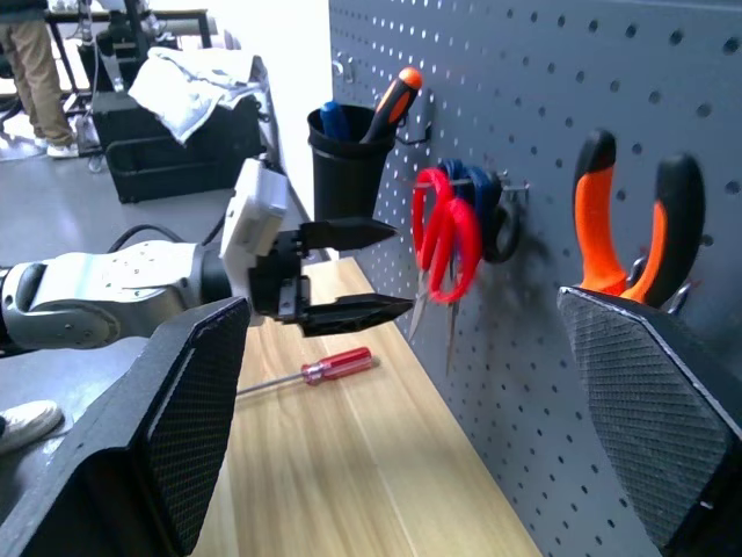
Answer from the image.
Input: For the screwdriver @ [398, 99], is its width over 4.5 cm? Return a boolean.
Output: false
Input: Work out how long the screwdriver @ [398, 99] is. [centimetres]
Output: About 6.9 cm, I think.
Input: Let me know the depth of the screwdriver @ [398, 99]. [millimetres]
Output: It's roughly 387 mm from the lens.
